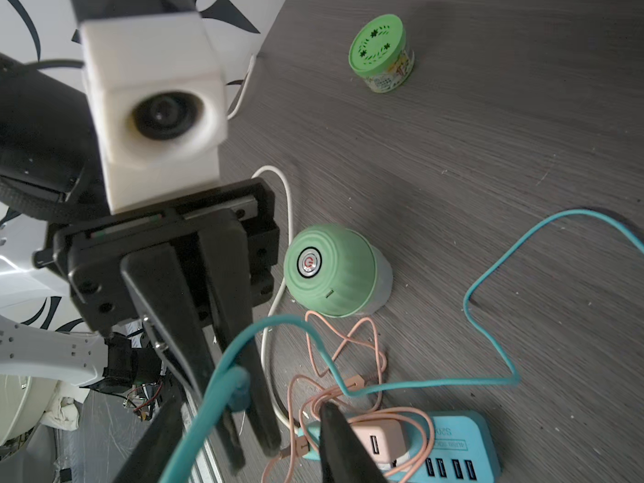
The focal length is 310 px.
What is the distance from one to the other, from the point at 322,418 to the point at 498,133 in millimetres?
351

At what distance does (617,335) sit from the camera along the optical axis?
0.915 feet

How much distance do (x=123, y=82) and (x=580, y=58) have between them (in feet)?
1.33

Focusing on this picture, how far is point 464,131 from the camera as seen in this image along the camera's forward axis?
1.219 ft

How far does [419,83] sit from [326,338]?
0.32 metres

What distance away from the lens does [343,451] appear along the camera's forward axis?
7.4cm

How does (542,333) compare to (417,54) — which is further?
(417,54)

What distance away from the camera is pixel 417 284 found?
14.21 inches

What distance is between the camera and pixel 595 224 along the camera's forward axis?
0.30 meters

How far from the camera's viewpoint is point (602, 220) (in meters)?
0.30

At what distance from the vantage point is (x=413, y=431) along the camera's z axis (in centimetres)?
29.8

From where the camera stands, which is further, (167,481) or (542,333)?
(542,333)

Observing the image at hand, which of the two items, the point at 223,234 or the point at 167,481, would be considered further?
the point at 223,234

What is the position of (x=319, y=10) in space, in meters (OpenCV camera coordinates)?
(-0.008, -0.378, 0.550)

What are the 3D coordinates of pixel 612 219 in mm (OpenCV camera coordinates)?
(224, -16, 294)

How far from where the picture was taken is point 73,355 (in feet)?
1.31

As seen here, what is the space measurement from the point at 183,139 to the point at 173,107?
0.01m

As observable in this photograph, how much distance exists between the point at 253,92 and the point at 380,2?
26.5 cm

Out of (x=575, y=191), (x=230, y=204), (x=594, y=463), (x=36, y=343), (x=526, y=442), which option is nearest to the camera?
(x=230, y=204)

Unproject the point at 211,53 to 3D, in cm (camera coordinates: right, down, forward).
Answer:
(-2.7, -4.2, 7.1)

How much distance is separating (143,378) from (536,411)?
56.1 cm

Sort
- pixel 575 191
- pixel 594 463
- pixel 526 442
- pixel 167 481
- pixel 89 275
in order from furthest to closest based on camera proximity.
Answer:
pixel 575 191, pixel 526 442, pixel 594 463, pixel 89 275, pixel 167 481

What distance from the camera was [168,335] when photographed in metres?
0.10
